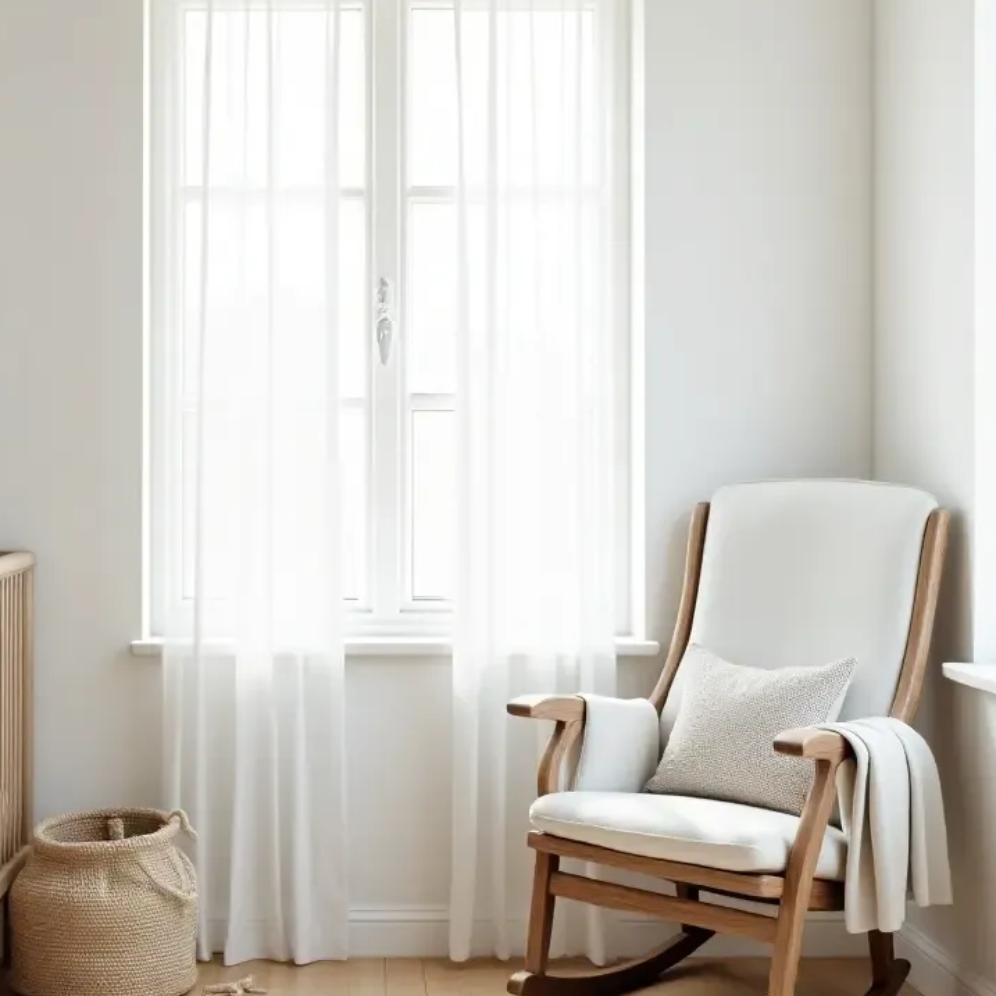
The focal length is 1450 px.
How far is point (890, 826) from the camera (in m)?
2.506
